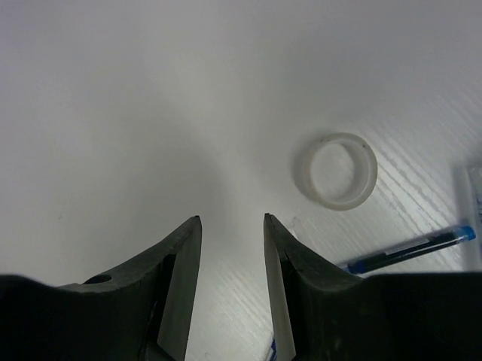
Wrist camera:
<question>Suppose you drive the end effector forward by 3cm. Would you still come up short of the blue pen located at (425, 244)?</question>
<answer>no</answer>
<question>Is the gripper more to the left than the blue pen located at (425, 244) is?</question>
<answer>yes</answer>
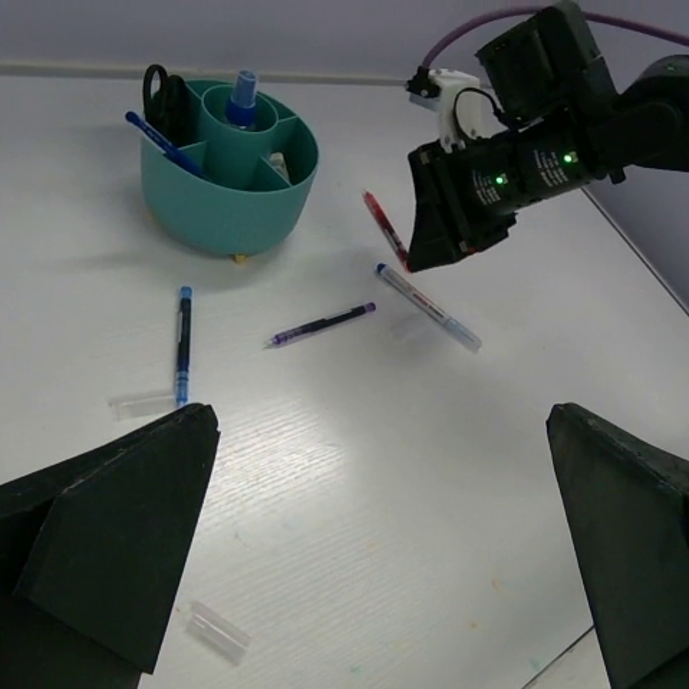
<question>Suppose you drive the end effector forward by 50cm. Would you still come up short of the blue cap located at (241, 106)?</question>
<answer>no</answer>
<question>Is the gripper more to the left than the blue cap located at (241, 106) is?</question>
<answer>no</answer>
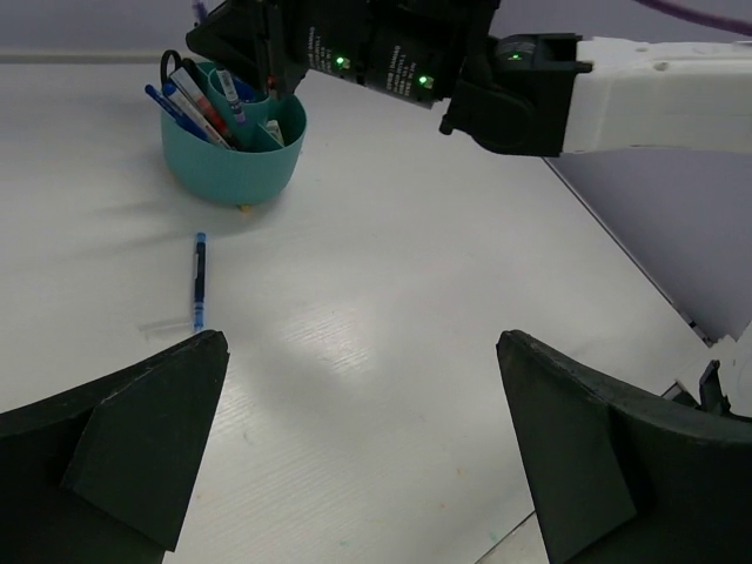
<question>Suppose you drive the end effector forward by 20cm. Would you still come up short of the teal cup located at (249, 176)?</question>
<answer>yes</answer>
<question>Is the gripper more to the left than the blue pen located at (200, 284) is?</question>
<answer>no</answer>
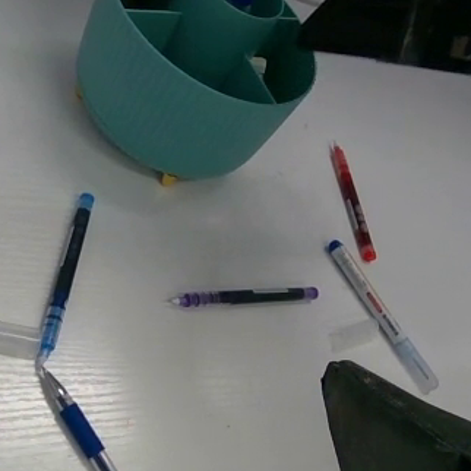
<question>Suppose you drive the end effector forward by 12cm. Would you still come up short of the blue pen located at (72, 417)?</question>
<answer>no</answer>
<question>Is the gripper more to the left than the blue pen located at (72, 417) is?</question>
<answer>no</answer>
